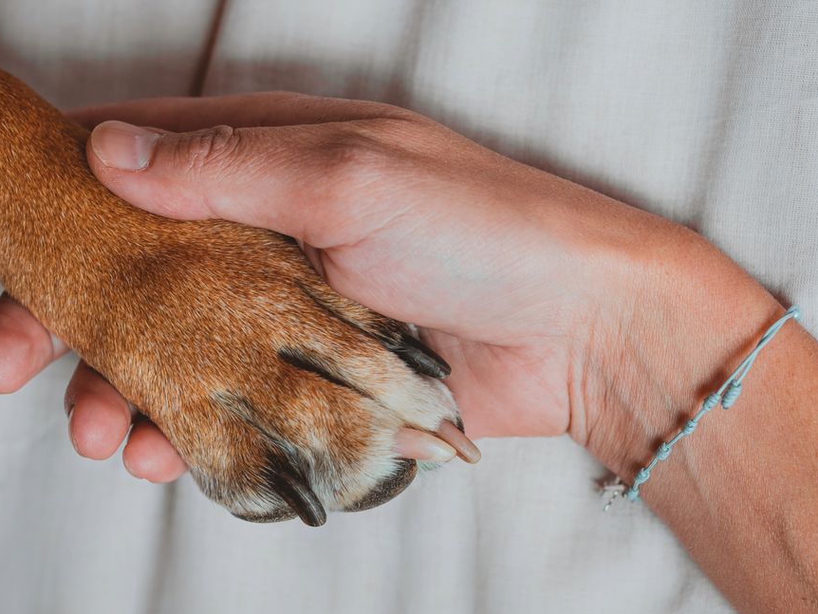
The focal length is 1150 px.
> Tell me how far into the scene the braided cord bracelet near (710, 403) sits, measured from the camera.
27.0cm
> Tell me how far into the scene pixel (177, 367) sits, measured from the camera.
25.3cm
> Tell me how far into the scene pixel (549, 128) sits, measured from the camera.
29.9cm
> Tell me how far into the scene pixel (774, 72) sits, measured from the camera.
28.1cm
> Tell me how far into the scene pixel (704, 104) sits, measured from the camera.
28.9cm
